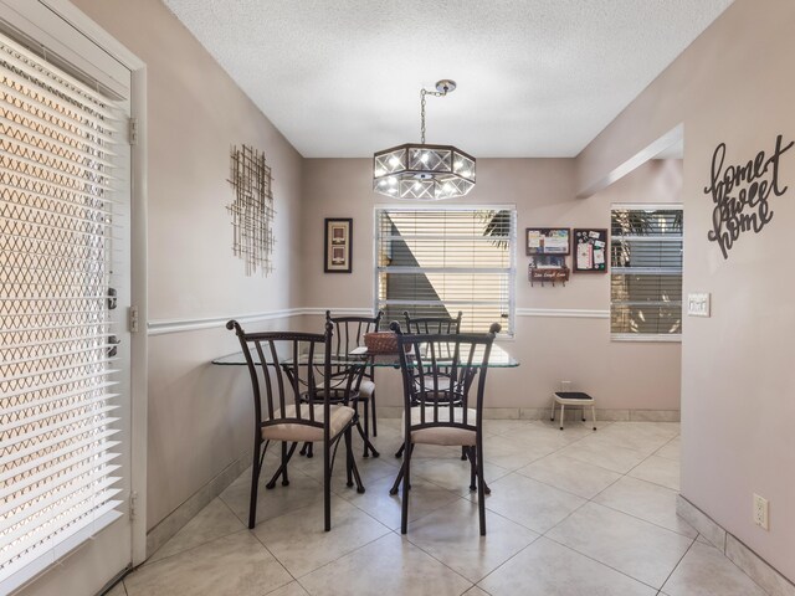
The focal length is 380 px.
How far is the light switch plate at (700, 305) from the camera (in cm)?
197.0
